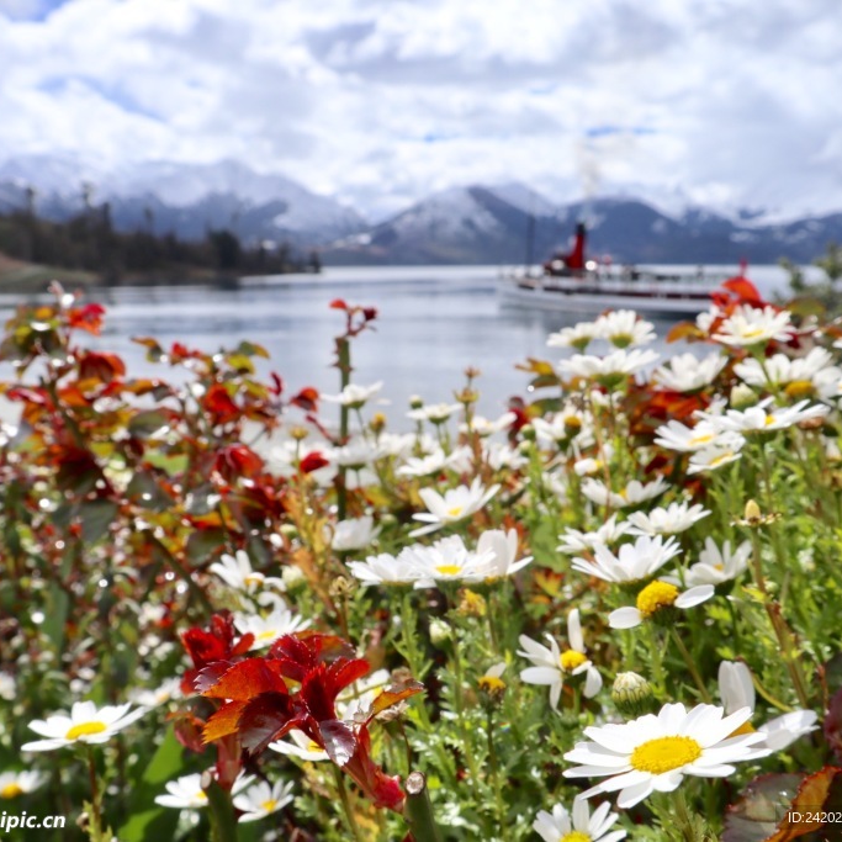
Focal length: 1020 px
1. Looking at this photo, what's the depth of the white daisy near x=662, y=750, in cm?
It's 24.2 centimeters away.
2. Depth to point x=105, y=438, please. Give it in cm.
The camera is 28.2 centimeters from point x=105, y=438.
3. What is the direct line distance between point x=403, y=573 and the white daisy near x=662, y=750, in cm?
Close to 7.4 centimeters.
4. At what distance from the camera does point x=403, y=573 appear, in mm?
The camera is 249 millimeters from point x=403, y=573.
